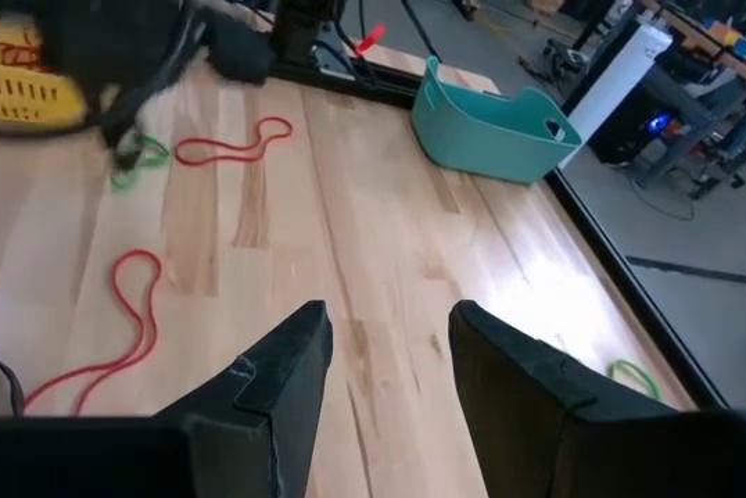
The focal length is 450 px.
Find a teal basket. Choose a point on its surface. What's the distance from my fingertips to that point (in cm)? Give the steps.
Where the fingertips would meet: pixel (397, 323), depth ≈ 10.9 cm
Teal basket: pixel (492, 136), depth ≈ 51.3 cm
Forward = object depth - fingertip depth = 51.3 - 10.9 = 40.4 cm
Right of the fingertips ≈ 14.8 cm
Down from the fingertips ≈ -14.3 cm
Straight-line distance = √(forward² + right² + down²) = √(40.4² + 14.8² + (-14.3)²) = 45.3 cm
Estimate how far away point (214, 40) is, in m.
0.271
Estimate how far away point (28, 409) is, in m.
0.236
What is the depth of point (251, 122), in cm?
47.6
